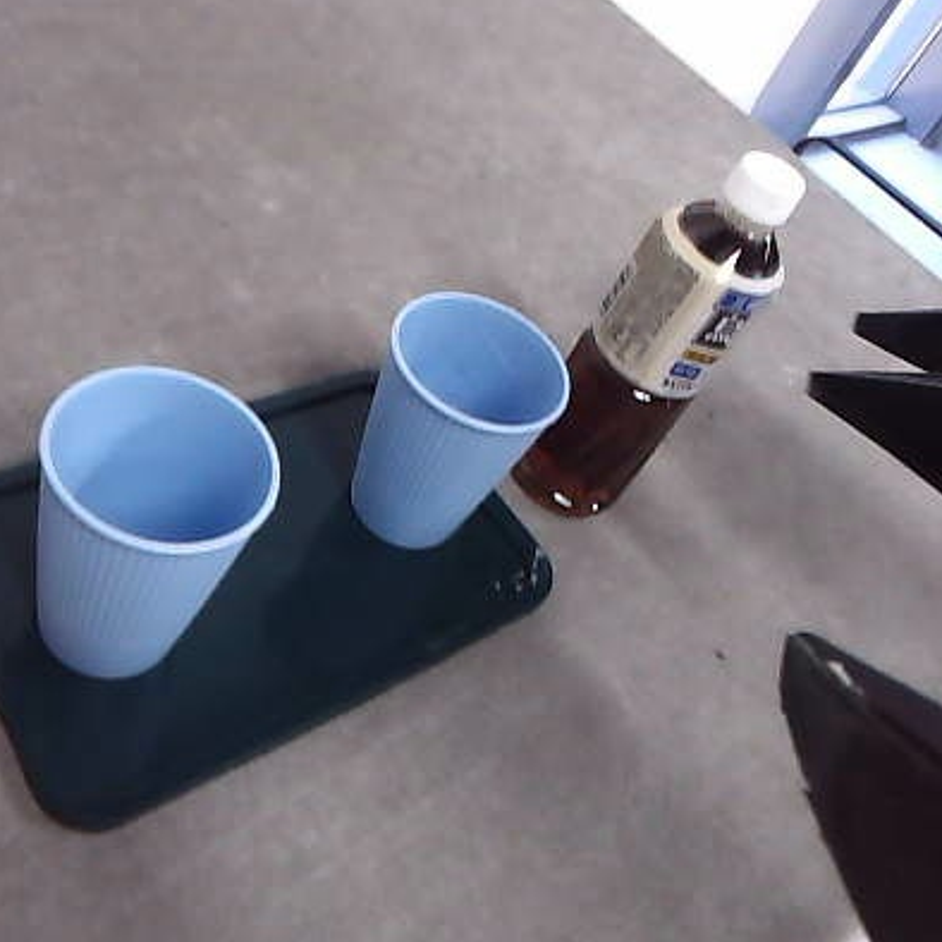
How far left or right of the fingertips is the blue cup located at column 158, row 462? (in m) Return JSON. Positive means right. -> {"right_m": -0.090}
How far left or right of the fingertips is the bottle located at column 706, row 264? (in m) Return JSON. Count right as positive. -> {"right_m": 0.135}
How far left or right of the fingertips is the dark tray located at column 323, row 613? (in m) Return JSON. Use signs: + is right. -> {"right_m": -0.029}
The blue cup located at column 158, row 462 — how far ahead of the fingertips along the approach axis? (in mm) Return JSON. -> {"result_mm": 287}
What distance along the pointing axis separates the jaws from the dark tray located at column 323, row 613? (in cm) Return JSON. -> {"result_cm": 32.3}
